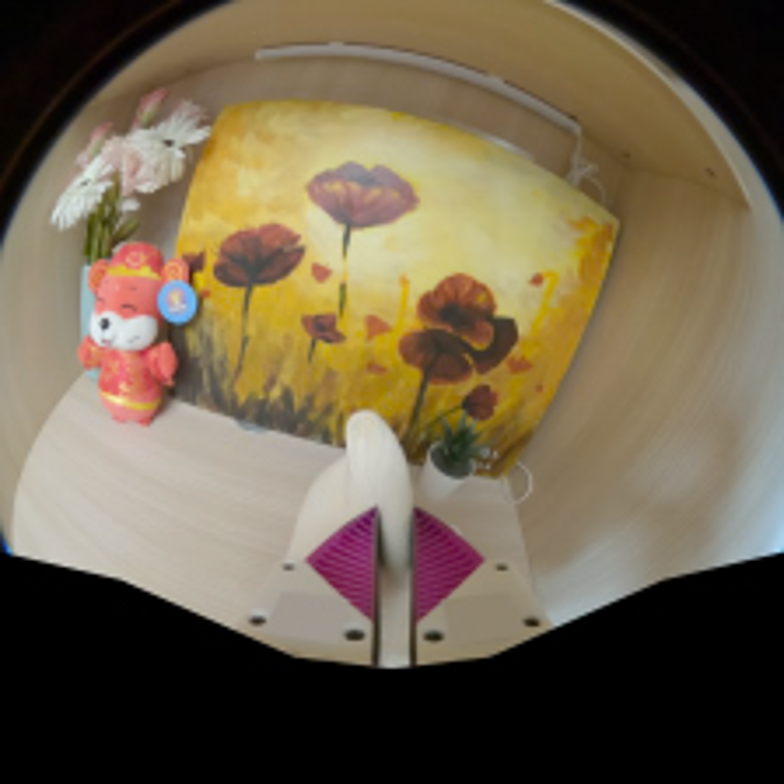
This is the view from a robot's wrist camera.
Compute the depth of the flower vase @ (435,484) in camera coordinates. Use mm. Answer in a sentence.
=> From the lens, the flower vase @ (435,484) is about 342mm away.
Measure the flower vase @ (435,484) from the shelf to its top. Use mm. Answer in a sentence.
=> The flower vase @ (435,484) stands 54mm high.
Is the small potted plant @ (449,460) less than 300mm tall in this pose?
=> Yep
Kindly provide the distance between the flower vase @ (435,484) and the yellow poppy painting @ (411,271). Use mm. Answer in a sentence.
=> Taking depth into account, the flower vase @ (435,484) and the yellow poppy painting @ (411,271) are 235mm apart.
